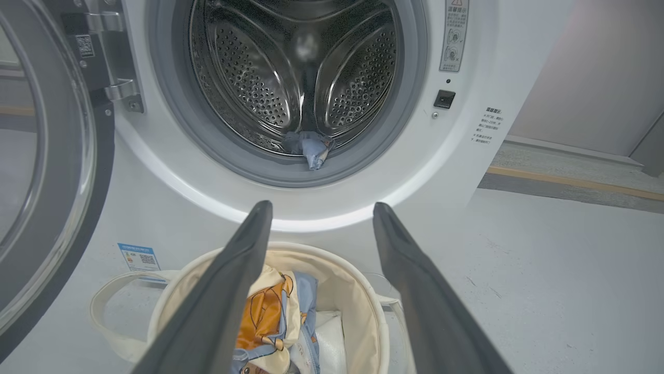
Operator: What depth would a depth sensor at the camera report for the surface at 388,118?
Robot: Roughly 13.3 inches.
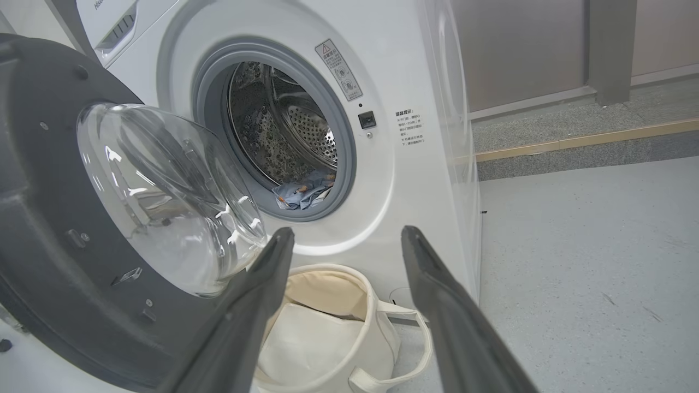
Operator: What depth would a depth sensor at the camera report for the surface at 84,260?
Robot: Roughly 9.5 inches.
